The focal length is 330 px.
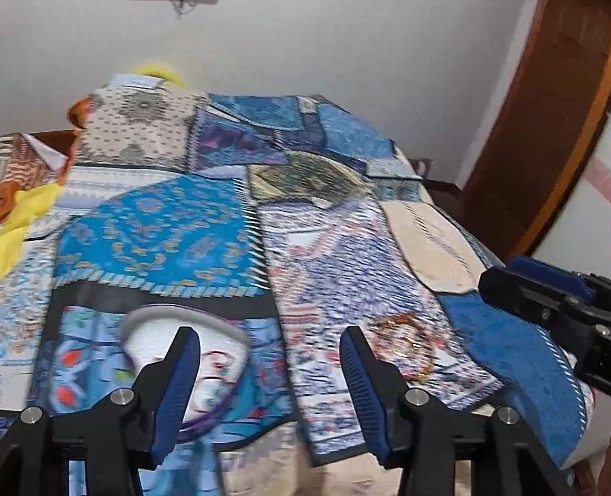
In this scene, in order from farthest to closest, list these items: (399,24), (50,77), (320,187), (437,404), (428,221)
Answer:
(399,24) > (50,77) > (320,187) > (428,221) > (437,404)

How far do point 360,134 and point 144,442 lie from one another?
85.6 centimetres

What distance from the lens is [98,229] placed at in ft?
0.925

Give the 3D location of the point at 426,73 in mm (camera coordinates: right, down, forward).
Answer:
(723, -999, 1589)

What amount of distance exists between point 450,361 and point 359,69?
1602mm

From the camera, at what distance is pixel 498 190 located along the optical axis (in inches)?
72.25

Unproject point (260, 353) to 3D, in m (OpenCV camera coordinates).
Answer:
(-0.036, 0.088, 0.256)

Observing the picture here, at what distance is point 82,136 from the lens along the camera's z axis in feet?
1.613

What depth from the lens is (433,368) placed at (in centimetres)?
24.1

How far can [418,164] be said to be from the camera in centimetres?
171.4

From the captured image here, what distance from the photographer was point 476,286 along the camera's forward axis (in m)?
0.368

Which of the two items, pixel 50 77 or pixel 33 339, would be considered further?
pixel 50 77

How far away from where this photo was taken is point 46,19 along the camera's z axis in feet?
2.543

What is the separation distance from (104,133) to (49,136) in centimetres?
42.1

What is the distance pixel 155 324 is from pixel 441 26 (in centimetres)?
196.8

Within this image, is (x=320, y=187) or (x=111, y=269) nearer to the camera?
(x=111, y=269)

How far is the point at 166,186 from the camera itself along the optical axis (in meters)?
0.406

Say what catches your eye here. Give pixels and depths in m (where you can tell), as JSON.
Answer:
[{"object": "red cord", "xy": [217, 363]}, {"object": "heart-shaped box", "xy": [164, 321], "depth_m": 0.234}, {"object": "wooden door", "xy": [550, 87]}]
